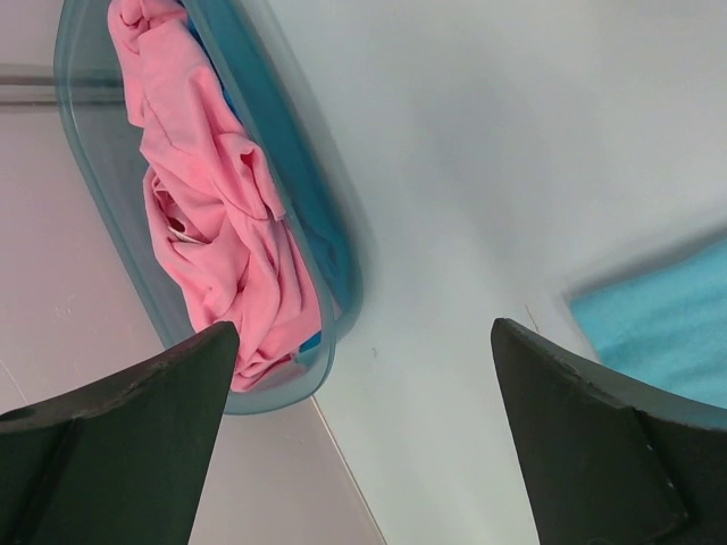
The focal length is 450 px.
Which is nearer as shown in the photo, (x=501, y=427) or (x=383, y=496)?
(x=501, y=427)

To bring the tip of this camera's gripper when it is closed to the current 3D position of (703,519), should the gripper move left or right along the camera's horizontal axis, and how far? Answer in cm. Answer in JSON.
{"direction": "right", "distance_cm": 4.8}

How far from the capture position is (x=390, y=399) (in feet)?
1.223

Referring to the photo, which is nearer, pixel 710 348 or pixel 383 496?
pixel 710 348

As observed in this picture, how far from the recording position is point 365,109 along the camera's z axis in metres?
0.302

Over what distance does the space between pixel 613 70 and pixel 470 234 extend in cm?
11.4

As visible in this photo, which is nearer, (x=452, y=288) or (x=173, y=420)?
(x=173, y=420)

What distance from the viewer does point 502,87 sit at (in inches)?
9.54

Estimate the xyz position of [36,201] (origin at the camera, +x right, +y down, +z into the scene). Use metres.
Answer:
(-0.303, -0.068, 0.403)

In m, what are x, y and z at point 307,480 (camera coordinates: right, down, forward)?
(-0.067, 0.227, 0.488)

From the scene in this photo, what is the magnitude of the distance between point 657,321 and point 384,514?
1.048 ft

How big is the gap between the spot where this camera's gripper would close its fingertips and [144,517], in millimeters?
81

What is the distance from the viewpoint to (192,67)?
0.945 ft

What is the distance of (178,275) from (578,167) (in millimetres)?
290

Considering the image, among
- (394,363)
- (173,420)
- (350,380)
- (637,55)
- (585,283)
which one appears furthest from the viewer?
(350,380)

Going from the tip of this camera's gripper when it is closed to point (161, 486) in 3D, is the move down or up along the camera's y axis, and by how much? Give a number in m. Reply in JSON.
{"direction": "down", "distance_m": 0.028}

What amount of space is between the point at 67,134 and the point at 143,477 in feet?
1.526

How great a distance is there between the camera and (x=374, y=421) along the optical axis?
1.296 ft

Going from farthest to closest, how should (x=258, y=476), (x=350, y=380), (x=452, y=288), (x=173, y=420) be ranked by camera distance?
1. (x=258, y=476)
2. (x=350, y=380)
3. (x=452, y=288)
4. (x=173, y=420)

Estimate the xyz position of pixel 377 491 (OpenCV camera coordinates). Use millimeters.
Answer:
(10, 207, 424)

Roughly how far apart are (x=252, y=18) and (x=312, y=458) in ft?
1.371

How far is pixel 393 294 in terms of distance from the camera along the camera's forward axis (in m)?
0.336

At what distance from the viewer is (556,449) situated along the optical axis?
0.327ft

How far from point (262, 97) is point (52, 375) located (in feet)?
0.950

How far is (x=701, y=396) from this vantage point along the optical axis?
22.3cm

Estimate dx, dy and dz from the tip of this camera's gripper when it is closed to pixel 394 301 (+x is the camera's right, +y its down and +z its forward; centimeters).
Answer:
(2.3, 0.2, 18.8)

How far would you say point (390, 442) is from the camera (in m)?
0.390
